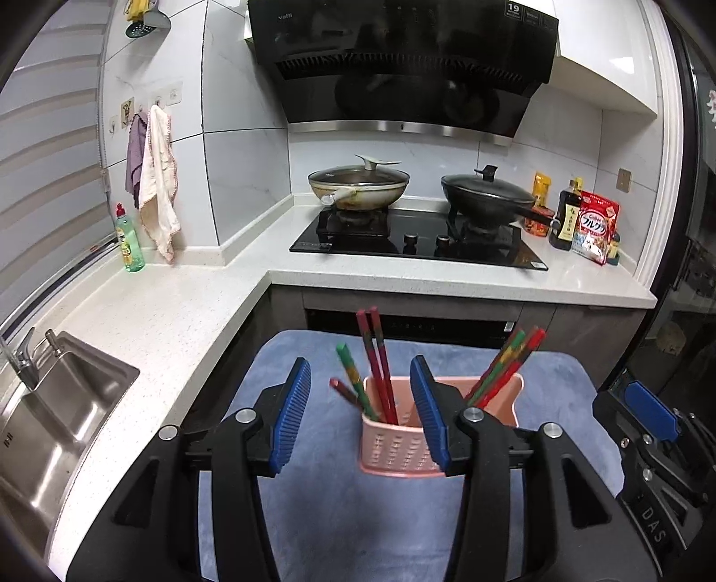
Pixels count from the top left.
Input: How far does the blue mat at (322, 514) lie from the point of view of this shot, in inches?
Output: 10.2in
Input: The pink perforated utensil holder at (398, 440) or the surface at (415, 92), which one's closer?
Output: the pink perforated utensil holder at (398, 440)
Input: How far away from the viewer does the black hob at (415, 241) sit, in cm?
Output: 74.4cm
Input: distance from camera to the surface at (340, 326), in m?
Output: 0.751m
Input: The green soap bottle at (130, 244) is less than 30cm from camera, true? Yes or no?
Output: no
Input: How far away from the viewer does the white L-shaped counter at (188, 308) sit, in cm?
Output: 52.1cm
